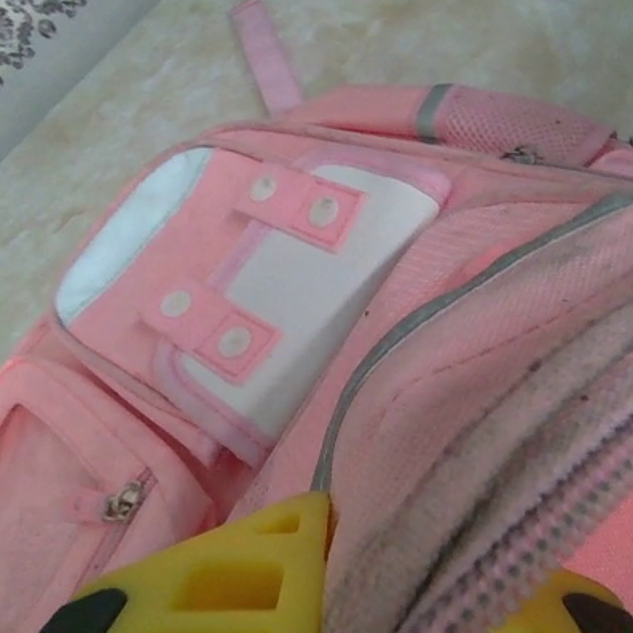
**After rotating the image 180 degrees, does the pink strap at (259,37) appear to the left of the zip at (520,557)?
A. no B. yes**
A. no

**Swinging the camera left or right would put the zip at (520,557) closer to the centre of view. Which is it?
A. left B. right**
B. right

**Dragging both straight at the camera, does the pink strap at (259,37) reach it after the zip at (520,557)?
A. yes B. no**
A. yes

